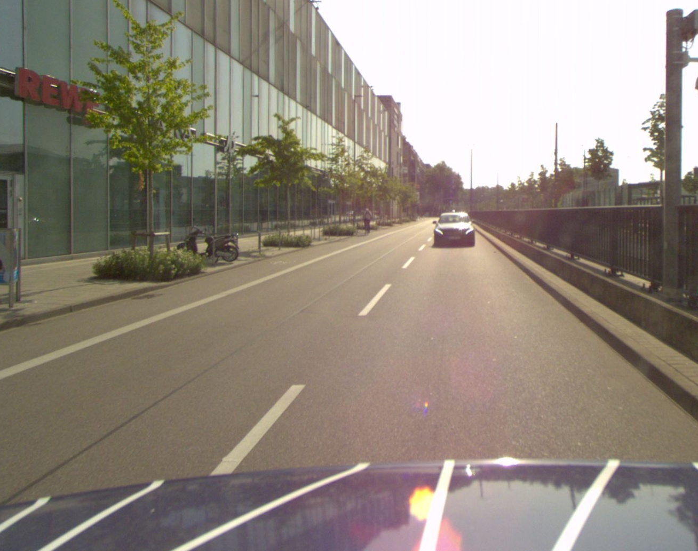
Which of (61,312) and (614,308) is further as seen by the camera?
(61,312)

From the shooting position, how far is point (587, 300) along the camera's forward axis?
703 centimetres

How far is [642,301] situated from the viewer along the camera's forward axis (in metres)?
5.30

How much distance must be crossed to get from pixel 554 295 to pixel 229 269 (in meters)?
10.2

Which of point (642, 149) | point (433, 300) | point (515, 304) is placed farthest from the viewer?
point (642, 149)

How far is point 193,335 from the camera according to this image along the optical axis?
7.70m

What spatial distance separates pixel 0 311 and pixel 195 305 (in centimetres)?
292

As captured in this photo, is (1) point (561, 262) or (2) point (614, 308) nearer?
(2) point (614, 308)

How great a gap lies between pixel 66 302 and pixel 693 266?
10.5 metres

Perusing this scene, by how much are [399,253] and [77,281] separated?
10.1 metres

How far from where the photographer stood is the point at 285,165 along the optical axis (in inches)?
880

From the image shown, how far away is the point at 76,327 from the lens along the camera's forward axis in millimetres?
8912

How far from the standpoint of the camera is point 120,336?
313 inches

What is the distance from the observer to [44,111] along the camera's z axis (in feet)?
49.2

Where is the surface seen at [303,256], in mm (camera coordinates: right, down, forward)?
(-1516, -794, 19477)

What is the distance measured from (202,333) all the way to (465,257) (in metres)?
10.2

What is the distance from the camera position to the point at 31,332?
8.72m

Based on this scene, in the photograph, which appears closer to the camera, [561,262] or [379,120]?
[561,262]

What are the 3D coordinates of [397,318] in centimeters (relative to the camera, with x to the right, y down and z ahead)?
(83, 66, 774)

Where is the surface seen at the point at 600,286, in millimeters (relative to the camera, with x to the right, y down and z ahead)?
(3630, 190, 6458)

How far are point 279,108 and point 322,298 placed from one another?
941 inches

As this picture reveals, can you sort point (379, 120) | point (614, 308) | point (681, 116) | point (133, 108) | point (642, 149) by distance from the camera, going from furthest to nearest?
point (379, 120), point (642, 149), point (133, 108), point (614, 308), point (681, 116)

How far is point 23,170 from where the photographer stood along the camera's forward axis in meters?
14.4
